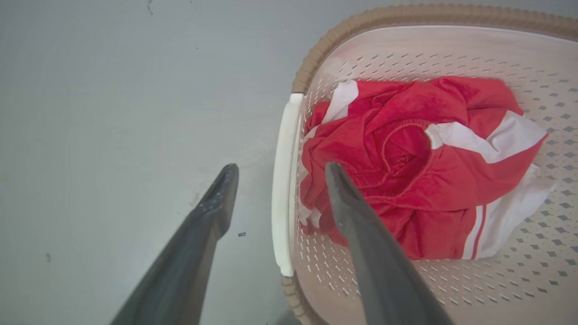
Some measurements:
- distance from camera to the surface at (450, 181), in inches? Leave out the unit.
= 9.0
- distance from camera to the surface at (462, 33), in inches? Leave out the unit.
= 6.3
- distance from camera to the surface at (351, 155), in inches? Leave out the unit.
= 10.0
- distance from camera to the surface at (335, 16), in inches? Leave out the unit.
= 12.3
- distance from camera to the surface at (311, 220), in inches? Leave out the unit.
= 10.4
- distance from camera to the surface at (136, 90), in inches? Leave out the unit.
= 13.1
